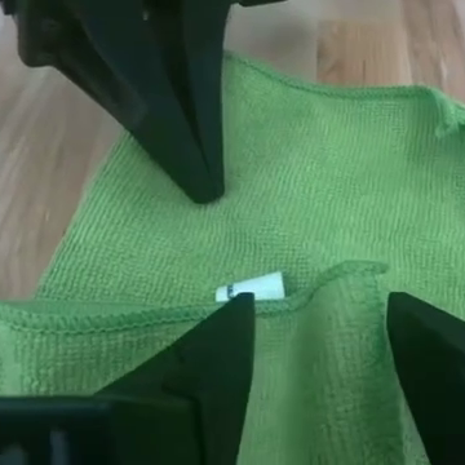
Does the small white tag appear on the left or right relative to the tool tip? left
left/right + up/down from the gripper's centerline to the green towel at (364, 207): right by 0.8 inches, up by 0.4 inches
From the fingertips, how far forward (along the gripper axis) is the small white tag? 1.1 inches
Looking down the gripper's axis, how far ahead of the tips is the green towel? 2.2 inches
